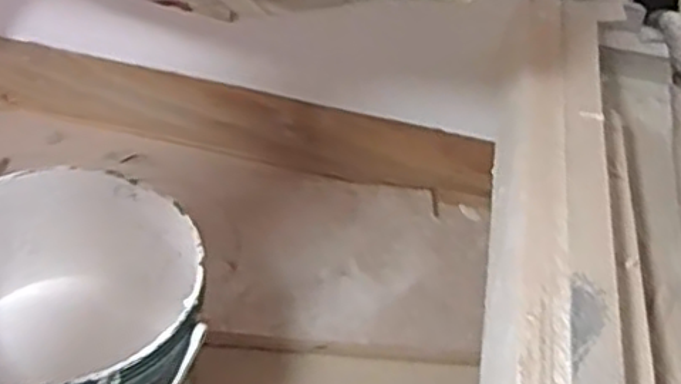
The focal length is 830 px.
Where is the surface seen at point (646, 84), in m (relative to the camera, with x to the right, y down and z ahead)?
(0.253, -0.089, 0.698)

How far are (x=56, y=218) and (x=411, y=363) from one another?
0.308 meters

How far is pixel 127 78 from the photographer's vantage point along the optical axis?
80.2cm

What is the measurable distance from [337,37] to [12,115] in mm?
345

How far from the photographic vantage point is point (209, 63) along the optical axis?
78.5 centimetres

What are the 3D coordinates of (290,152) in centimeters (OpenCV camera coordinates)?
(-5.1, -4.0, 83.9)

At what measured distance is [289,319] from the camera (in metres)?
0.694

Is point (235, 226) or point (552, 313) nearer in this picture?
point (552, 313)

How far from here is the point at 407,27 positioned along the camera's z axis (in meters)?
0.728

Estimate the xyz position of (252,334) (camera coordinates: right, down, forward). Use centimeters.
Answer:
(-7.3, 11.8, 67.8)

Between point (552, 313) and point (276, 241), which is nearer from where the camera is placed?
point (552, 313)

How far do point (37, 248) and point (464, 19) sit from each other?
392 mm

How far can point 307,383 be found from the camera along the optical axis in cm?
66.3

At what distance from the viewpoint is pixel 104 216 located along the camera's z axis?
1.807ft

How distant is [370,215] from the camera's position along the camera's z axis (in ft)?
2.584

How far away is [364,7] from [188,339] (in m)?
0.376

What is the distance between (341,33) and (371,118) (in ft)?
0.312

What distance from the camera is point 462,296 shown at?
0.721 metres

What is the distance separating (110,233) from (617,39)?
0.428 metres

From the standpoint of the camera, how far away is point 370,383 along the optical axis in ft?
2.189
